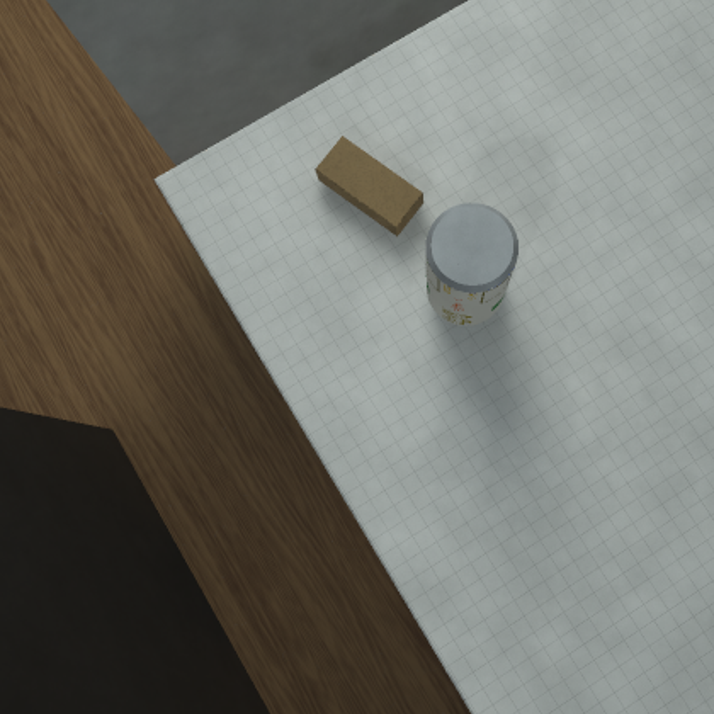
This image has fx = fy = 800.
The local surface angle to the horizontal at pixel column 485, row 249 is 0°.
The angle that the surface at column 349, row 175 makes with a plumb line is 90°.
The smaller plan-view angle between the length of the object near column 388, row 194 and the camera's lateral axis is 38°.
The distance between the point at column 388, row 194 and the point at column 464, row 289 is 154 millimeters.
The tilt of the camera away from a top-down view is 11°.
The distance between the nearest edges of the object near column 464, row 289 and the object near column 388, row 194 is 41 millimeters.
